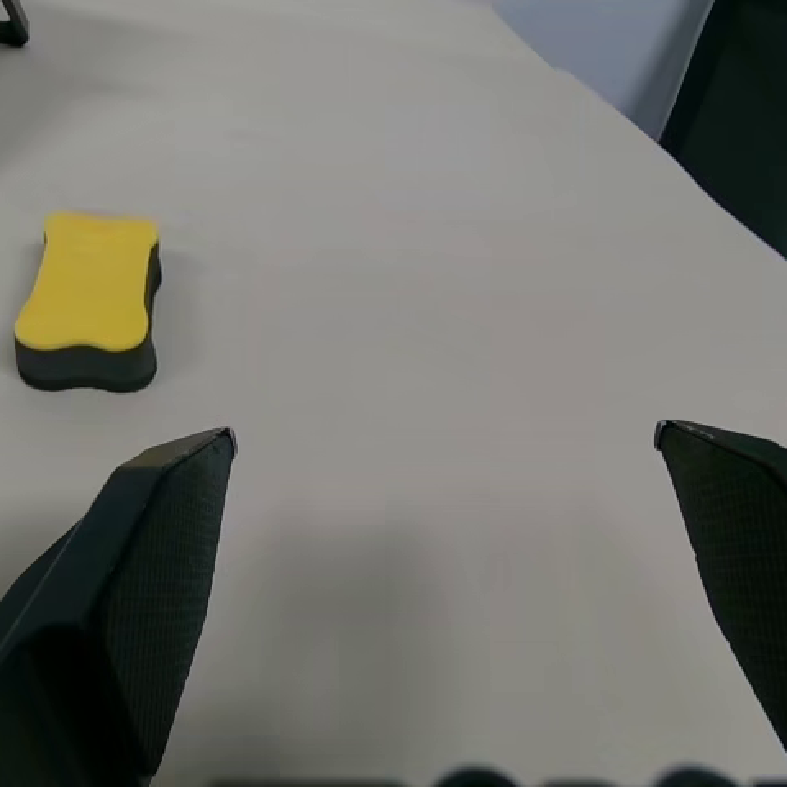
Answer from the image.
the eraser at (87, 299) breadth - 34 millimeters.
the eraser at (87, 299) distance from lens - 185 millimeters.
